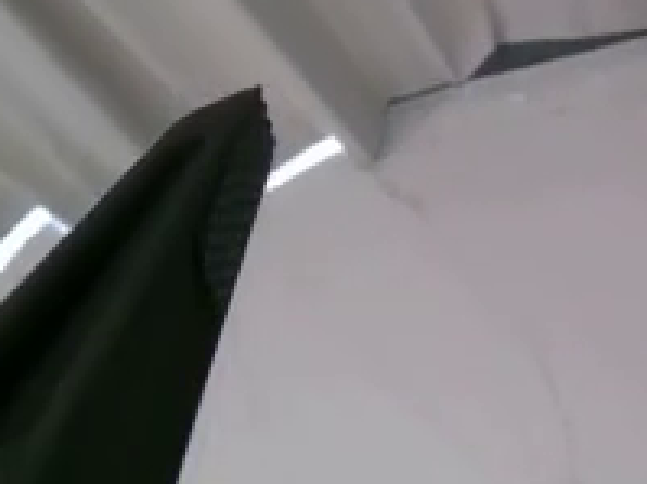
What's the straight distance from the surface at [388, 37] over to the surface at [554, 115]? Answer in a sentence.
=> Measured in 3D, the distance from the surface at [388, 37] to the surface at [554, 115] is 0.29 m.
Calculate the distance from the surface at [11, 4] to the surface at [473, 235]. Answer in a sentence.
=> The distance of the surface at [11, 4] from the surface at [473, 235] is about 0.70 m.
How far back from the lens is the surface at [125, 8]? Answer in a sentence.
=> The distance from the camera to the surface at [125, 8] is 1.56 m.
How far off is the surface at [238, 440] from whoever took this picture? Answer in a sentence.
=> In camera coordinates, the surface at [238, 440] has a depth of 1.52 m.
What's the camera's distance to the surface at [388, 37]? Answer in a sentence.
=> The range from the camera to the surface at [388, 37] is 1.65 m.
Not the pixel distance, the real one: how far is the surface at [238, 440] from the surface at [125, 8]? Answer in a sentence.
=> A straight line from the surface at [238, 440] to the surface at [125, 8] would be 0.62 m long.
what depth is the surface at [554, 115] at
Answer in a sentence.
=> From the lens, the surface at [554, 115] is about 1.56 m away.
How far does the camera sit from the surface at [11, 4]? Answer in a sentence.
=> The surface at [11, 4] has a depth from the camera of 1.54 m.
